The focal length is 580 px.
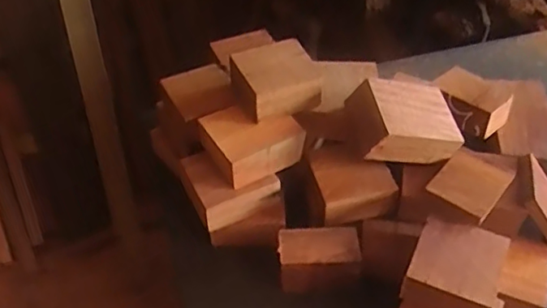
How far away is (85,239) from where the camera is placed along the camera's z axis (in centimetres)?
145.8

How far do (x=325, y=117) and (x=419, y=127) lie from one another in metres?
0.073

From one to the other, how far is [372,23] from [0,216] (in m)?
1.086

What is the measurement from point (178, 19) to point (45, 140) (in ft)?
1.395

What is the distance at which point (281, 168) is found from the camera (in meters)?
0.428

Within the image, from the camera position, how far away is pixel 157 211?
4.515ft

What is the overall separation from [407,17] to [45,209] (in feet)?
3.349

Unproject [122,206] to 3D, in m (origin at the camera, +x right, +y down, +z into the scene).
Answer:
(-0.376, 0.130, 1.436)

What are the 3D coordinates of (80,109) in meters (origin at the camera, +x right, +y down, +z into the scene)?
(-0.440, -0.103, 1.320)

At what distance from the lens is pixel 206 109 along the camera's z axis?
43.5 centimetres

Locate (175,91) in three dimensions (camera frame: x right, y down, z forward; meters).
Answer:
(-0.076, -0.049, 0.452)

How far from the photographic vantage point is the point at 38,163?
1.392m

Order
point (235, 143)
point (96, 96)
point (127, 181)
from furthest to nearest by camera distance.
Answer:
point (127, 181), point (96, 96), point (235, 143)

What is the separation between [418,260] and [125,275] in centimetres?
111.4

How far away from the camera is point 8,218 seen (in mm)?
1476

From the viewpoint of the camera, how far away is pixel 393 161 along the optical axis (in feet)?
1.376

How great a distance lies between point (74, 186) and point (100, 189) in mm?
64

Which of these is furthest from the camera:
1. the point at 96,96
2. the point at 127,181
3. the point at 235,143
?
the point at 127,181

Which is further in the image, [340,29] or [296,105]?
[340,29]

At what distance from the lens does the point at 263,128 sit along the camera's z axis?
16.66 inches

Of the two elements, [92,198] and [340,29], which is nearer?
[340,29]

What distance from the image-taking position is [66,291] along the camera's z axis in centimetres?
137.3
